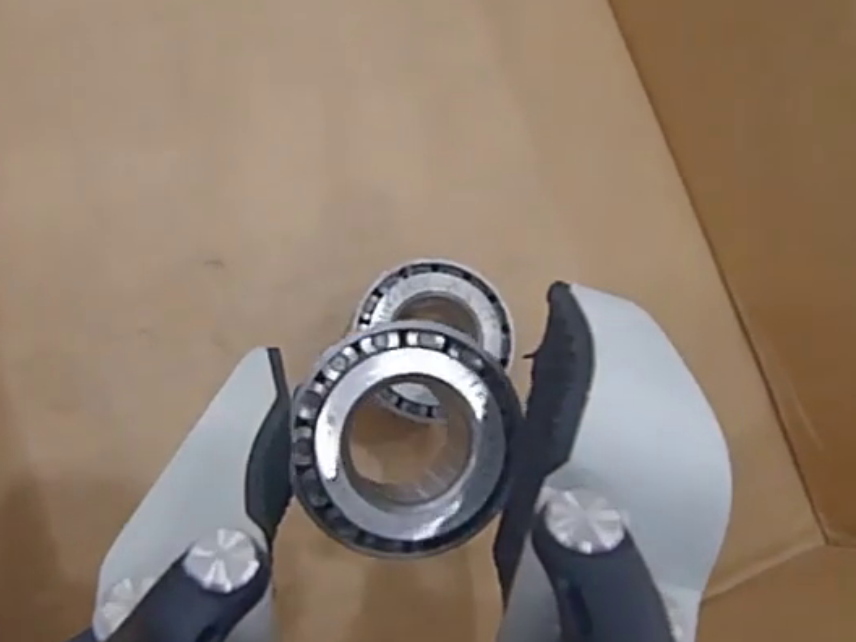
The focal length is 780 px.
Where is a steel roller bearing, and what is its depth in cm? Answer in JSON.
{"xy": [443, 506], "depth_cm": 12.4}
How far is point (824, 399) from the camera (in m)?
0.176
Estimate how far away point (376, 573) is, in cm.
18.1
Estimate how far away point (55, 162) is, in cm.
18.9
